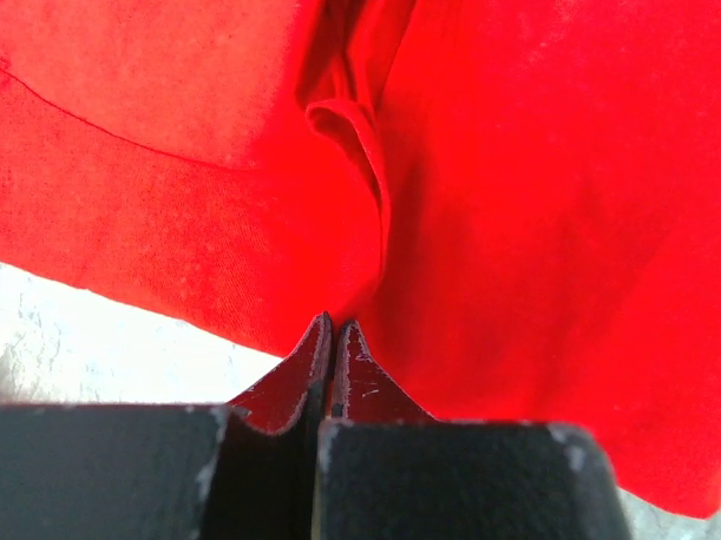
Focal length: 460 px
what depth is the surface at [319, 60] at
17.8 cm
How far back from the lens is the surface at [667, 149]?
15.9 cm
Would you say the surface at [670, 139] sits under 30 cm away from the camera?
yes
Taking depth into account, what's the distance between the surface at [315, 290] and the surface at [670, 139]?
14.0 cm
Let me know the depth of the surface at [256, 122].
19.3 cm
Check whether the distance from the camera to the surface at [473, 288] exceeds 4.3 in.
yes
